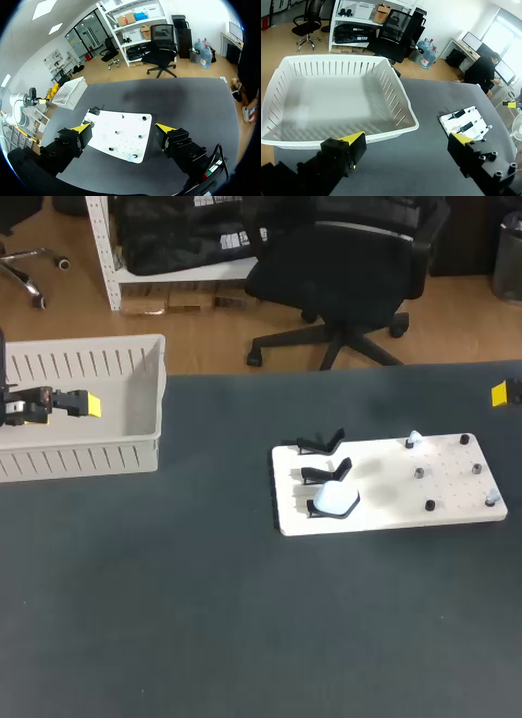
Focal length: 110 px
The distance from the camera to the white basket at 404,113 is 0.3m.
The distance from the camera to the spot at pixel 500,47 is 1.7m.
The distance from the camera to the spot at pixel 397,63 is 1.9m.
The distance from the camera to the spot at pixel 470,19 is 1.9m.
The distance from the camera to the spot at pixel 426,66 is 2.1m.
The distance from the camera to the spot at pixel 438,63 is 2.6m.
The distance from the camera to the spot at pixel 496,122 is 0.5m.
